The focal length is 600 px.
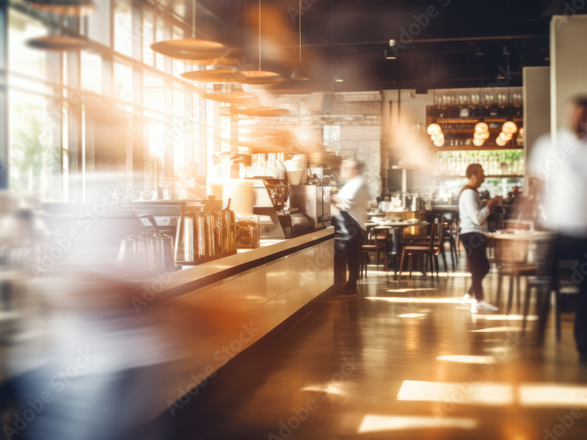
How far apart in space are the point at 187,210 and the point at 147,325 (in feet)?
4.41

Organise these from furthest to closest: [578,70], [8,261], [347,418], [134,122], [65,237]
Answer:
[134,122] > [578,70] > [347,418] > [65,237] > [8,261]

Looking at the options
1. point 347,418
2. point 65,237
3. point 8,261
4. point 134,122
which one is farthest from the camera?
point 134,122

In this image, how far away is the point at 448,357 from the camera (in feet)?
15.6

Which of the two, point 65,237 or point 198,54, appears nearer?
point 65,237

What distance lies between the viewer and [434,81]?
11.9 metres

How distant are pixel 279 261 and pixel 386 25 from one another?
4349 millimetres

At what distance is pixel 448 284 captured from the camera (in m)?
8.84

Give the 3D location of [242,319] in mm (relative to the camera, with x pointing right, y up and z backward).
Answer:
(-360, -693, -4198)

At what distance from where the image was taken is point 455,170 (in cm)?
1522

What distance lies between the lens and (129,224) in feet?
9.84

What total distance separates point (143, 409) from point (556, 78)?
3674 mm

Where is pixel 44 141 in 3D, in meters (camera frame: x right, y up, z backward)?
(-2.71, 0.85, -6.39)

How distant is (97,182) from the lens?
7.64 meters

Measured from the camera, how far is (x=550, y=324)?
18.1ft

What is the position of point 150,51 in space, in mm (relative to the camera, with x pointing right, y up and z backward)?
(-2025, 2387, -8432)

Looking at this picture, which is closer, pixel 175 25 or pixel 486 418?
pixel 486 418

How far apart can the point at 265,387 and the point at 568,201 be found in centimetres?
247

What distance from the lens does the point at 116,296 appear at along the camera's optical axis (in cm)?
256

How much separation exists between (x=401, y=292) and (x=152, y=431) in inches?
221

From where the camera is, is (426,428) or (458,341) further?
(458,341)

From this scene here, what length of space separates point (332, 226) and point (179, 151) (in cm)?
358

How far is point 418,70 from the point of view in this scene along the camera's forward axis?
1106 cm
